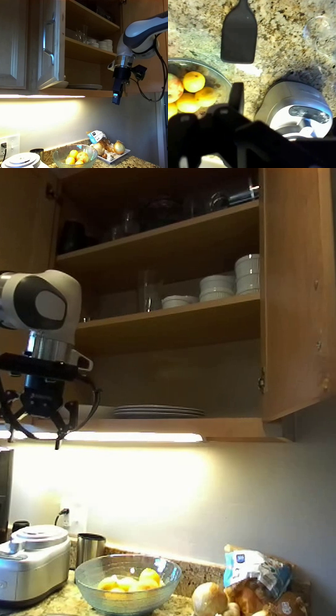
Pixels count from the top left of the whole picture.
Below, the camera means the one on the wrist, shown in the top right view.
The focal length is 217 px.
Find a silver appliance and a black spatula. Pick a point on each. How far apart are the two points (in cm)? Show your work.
Silver appliance: pixel (291, 93), depth ≈ 61.7 cm
Black spatula: pixel (239, 35), depth ≈ 57.9 cm
Gap across the image ≈ 21.6 cm
Depth gap = 61.7 - 57.9 = 3.8 cm
Straight-line distance = √(gap across the image² + depth gap²) = √(21.6² + 3.8²) = 21.9 cm
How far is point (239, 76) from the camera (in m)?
0.663
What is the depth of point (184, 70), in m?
0.607
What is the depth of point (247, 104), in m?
0.724
